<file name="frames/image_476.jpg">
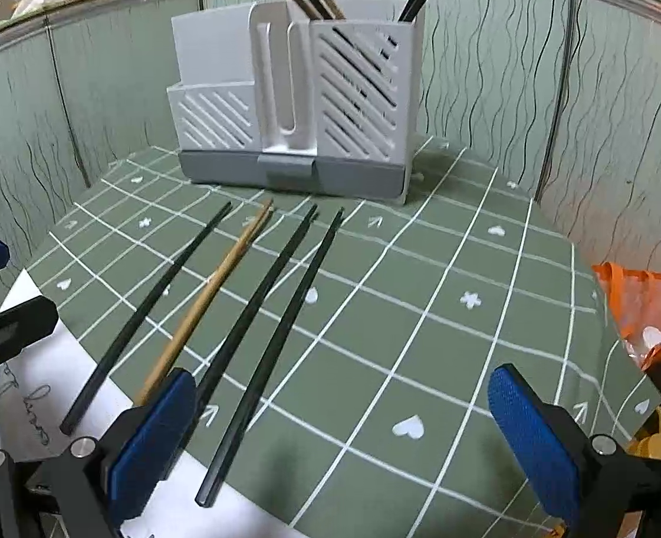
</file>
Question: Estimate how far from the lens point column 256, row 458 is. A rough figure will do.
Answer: 16 centimeters.

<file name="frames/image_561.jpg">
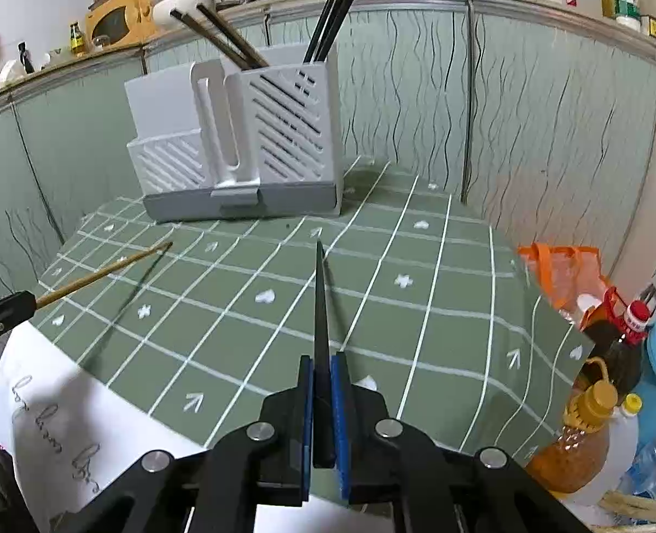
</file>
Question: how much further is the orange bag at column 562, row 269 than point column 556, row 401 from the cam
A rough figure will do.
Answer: 34 centimeters.

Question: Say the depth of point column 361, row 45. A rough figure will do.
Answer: 60 centimeters.

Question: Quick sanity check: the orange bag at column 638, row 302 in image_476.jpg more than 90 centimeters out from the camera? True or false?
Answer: False.

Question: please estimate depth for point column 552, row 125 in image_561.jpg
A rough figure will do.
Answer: 52 centimeters.

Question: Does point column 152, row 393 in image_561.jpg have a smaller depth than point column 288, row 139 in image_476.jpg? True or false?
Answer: True.

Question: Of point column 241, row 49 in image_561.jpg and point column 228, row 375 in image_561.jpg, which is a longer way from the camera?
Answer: Point column 241, row 49 in image_561.jpg.

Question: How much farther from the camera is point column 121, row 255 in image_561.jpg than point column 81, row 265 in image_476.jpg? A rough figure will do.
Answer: 6 centimeters.

